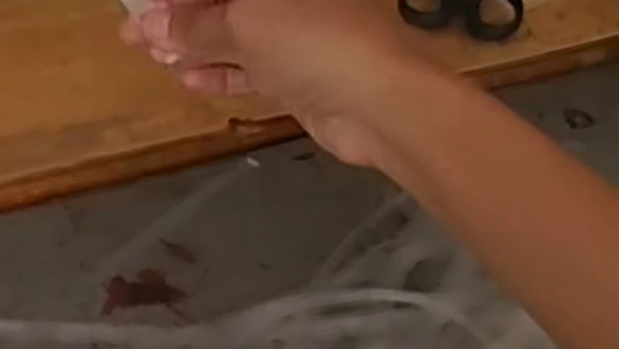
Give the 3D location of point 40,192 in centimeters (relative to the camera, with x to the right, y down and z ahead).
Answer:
(-12.4, 0.9, 42.7)

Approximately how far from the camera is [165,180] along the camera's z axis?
442 mm

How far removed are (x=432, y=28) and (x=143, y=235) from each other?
0.222m

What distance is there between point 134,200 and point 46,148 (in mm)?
50

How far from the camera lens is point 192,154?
453 mm

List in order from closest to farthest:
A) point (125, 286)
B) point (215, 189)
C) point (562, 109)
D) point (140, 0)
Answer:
1. point (140, 0)
2. point (125, 286)
3. point (215, 189)
4. point (562, 109)

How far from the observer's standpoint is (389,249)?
1.317ft

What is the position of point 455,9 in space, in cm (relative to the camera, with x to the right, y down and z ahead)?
(8.8, -9.9, 54.4)

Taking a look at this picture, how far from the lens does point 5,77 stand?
0.479 meters

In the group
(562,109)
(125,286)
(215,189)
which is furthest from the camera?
(562,109)

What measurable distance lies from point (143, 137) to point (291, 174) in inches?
2.96

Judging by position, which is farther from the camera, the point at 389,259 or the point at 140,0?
the point at 389,259

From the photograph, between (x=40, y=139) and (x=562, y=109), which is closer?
(x=40, y=139)

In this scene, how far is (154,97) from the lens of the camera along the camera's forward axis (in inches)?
18.37

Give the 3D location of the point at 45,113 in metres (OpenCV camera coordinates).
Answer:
(-0.130, -0.030, 0.456)

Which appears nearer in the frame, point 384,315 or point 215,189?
point 384,315

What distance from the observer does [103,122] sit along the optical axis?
45.5 centimetres

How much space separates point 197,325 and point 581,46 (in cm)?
30.9

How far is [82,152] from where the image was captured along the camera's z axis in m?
0.443

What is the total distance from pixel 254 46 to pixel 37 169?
0.173 m

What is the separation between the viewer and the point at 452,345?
0.350 metres

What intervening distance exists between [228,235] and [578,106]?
8.67 inches

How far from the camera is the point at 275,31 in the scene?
0.992 feet
